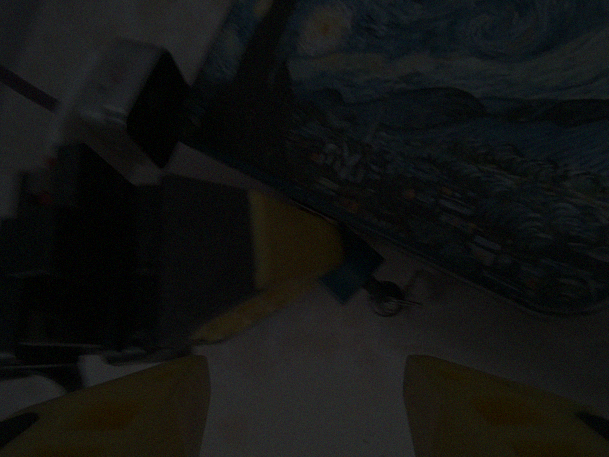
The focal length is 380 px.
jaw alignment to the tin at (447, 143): right 4 centimeters / up 5 centimeters
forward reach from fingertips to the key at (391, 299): 7 centimeters
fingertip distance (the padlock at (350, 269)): 6 centimeters
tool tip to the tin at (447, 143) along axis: 4 centimeters
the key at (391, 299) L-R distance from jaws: right 4 centimeters
